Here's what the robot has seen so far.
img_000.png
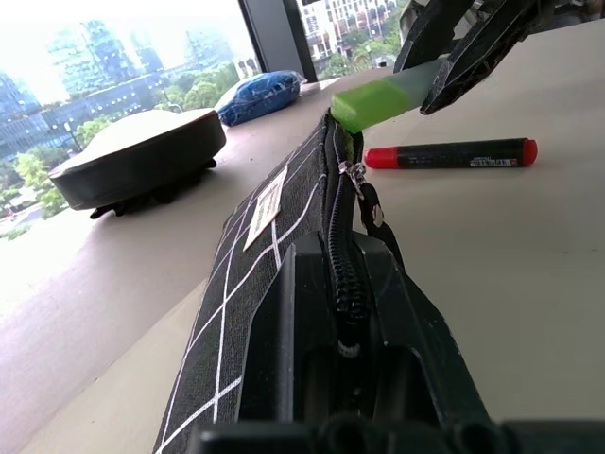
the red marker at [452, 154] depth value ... 9.8 inches.
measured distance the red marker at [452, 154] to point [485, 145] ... 0.8 inches.
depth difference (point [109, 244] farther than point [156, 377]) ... 6.7 inches.
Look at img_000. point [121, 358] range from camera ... 8.0 inches.
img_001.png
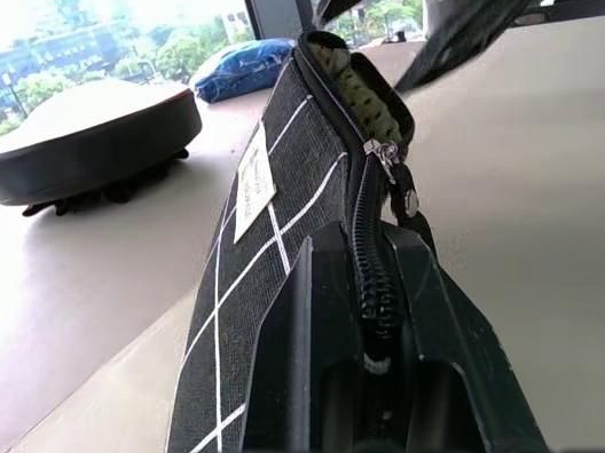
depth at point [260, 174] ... 6.6 inches.
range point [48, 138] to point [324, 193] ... 11.8 inches.
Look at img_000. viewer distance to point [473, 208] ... 8.4 inches.
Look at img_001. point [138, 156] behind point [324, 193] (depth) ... 9.9 inches.
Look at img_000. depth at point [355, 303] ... 2.7 inches.
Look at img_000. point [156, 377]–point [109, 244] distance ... 8.3 inches.
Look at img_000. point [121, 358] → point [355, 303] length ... 7.1 inches.
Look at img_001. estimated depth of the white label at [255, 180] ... 6.8 inches.
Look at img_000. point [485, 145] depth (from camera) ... 9.3 inches.
